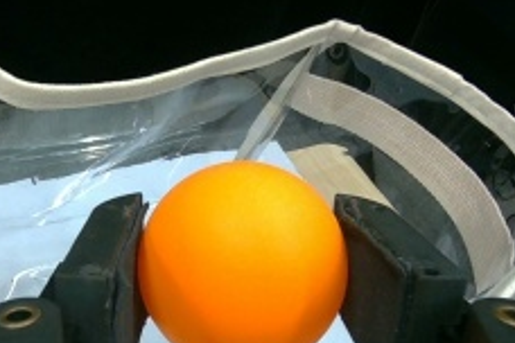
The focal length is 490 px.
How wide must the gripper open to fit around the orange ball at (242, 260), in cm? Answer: 3.8 cm
